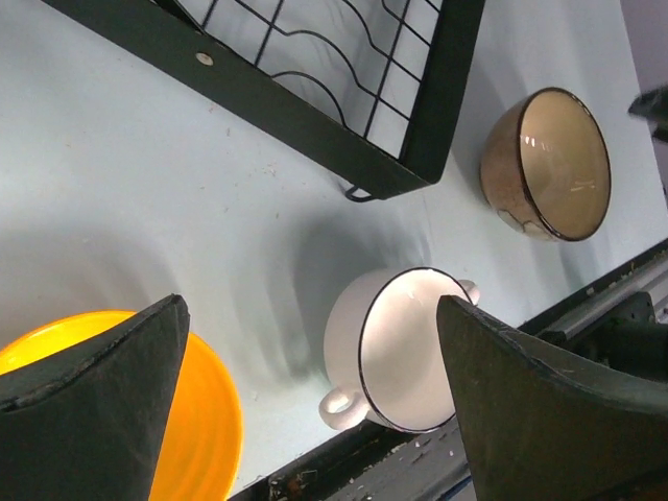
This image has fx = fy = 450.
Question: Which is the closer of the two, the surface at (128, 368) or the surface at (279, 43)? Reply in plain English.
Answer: Should be the surface at (128, 368).

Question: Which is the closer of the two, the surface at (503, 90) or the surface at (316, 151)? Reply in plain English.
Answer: Should be the surface at (316, 151).

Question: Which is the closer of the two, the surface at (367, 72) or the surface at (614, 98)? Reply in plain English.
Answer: Should be the surface at (367, 72).

